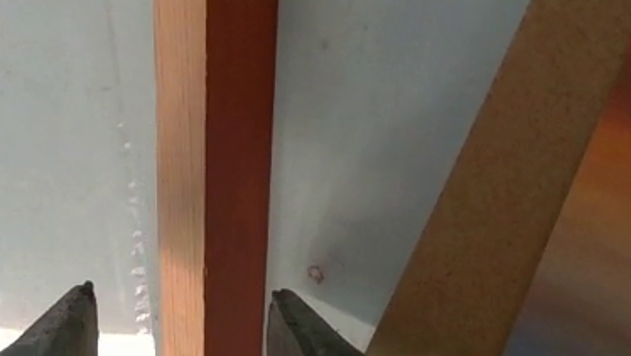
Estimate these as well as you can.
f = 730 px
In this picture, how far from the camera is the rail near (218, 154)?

Roughly 13.5 centimetres.

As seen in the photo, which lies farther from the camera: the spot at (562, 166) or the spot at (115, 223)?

the spot at (115, 223)

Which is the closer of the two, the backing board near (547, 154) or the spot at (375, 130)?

That would be the backing board near (547, 154).

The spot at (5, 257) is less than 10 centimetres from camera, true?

No.

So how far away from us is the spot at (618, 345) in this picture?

Somewhere near 11.1 centimetres.

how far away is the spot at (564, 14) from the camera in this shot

Around 10.3 centimetres.

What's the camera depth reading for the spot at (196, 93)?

That's 12.9 centimetres.

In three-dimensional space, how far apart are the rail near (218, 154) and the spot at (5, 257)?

About 14.0 centimetres.

